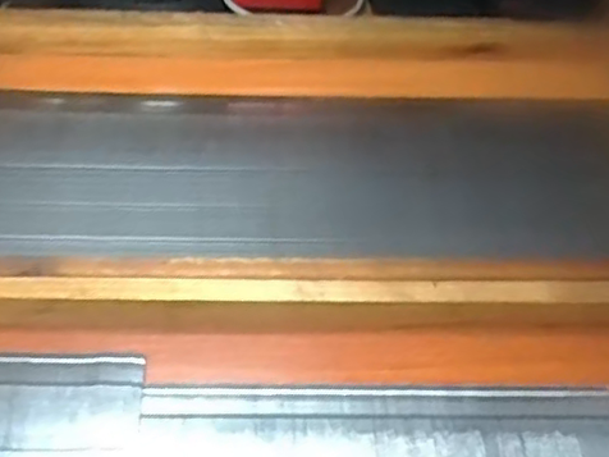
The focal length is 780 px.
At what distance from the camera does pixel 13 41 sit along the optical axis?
0.493 meters

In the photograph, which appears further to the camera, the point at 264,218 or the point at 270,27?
the point at 270,27

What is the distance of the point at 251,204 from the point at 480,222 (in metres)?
0.131

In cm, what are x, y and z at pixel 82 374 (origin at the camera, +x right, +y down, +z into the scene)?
(-10.8, 7.1, 37.8)

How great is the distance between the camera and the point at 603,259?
425 millimetres

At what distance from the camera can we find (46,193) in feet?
1.454

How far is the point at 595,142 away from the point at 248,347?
0.258 meters

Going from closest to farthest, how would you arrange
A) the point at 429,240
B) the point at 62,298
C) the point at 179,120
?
the point at 62,298, the point at 429,240, the point at 179,120

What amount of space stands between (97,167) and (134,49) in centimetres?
9.3

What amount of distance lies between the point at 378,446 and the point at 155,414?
107 millimetres

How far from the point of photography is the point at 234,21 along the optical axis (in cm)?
49.9

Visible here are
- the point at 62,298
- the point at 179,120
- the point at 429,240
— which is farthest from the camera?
the point at 179,120

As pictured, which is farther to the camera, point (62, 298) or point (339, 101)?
point (339, 101)

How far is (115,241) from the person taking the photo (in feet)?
1.396

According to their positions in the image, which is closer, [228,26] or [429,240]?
[429,240]

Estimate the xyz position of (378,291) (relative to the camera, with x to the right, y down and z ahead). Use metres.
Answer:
(0.036, 0.031, 0.389)

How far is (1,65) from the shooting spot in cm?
49.6

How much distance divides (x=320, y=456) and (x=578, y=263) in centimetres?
17.4

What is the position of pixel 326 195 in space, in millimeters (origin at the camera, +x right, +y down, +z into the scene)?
(13, -20, 456)

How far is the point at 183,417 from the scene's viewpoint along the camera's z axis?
0.373 metres

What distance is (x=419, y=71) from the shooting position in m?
0.518

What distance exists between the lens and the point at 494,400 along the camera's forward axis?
388mm

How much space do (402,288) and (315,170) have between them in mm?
108
